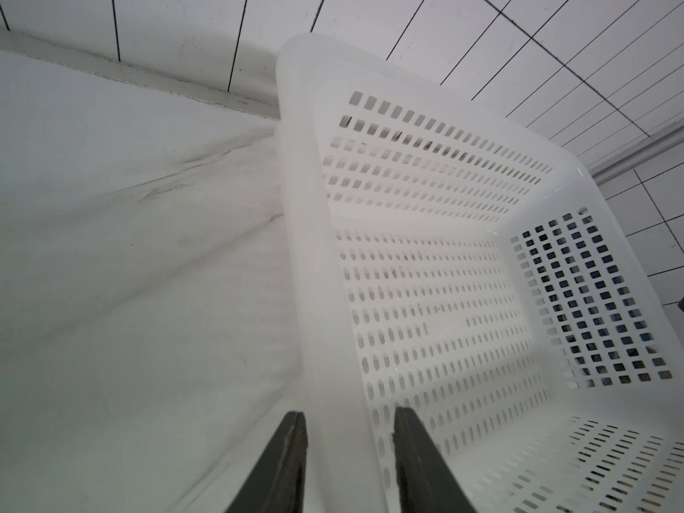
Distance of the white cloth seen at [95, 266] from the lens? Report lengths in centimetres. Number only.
14.6
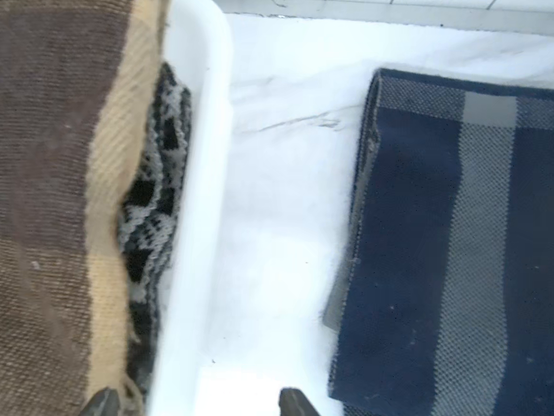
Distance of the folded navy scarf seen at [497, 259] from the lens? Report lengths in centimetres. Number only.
23.5
